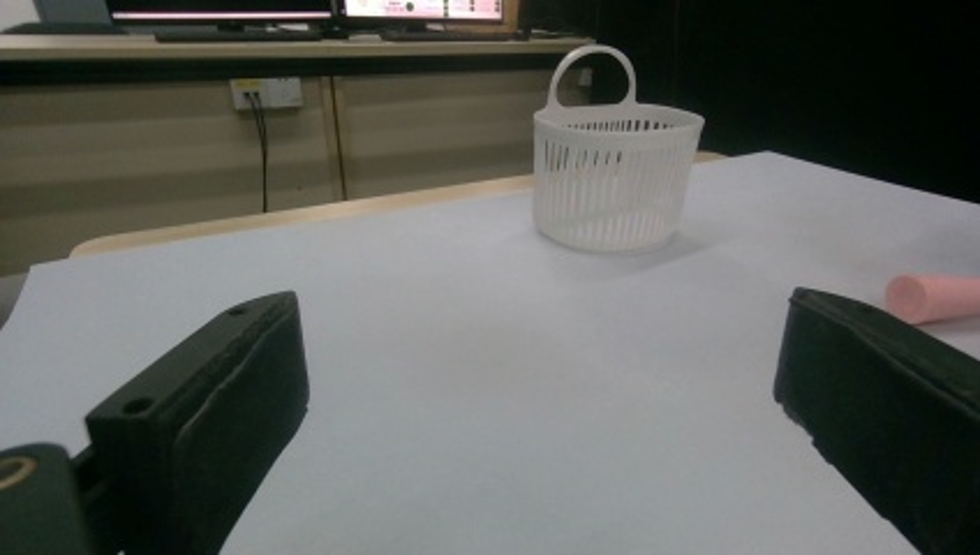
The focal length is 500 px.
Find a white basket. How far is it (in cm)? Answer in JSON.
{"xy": [613, 151], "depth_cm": 34.2}
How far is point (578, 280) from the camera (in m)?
0.350
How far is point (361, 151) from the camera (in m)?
1.533
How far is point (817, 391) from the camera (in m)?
0.083
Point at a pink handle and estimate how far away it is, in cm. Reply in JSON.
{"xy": [923, 297], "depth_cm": 28.9}
